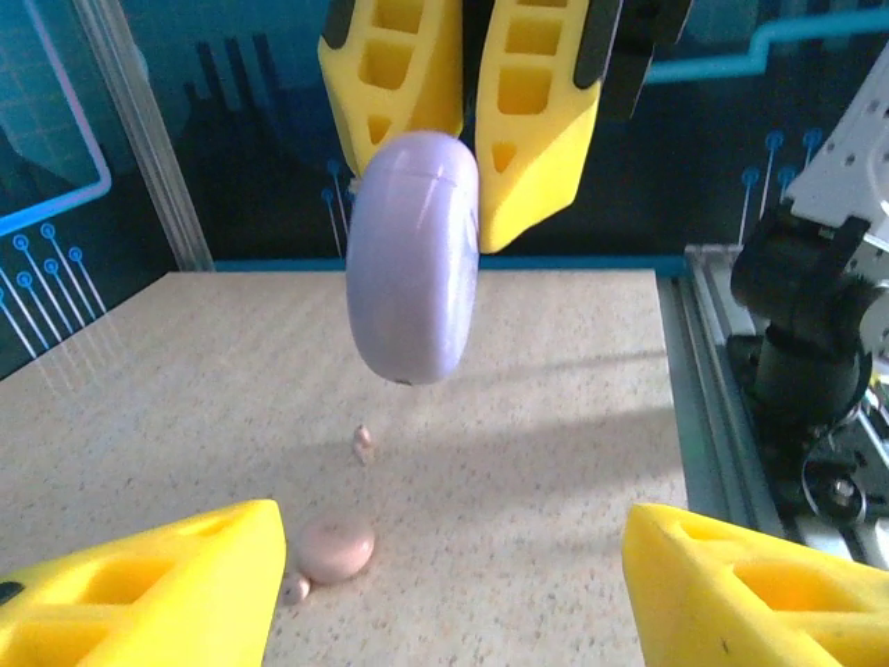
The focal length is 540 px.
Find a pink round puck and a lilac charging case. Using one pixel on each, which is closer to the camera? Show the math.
Pink round puck: at (335, 545), depth ≈ 32.8 cm
Lilac charging case: at (411, 257), depth ≈ 8.7 cm
Compare the depths: 8.7 < 32.8
Closer to the camera: lilac charging case
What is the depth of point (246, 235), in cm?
83.7
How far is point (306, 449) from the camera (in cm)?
43.9
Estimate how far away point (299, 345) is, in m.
0.588
